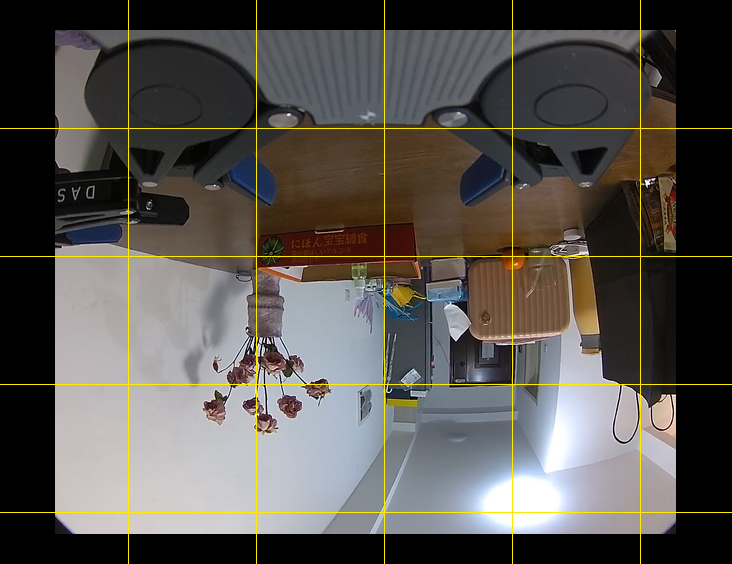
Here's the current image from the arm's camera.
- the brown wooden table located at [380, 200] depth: 412 millimetres
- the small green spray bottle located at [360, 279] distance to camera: 594 millimetres
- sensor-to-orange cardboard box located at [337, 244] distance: 533 millimetres
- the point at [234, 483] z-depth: 889 millimetres
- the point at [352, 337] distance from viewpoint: 2403 millimetres
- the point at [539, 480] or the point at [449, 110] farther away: The point at [539, 480]
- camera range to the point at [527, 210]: 426 millimetres
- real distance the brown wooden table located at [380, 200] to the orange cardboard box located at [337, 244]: 151 millimetres
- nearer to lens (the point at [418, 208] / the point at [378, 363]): The point at [418, 208]
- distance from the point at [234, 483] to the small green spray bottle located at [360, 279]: 1065 millimetres
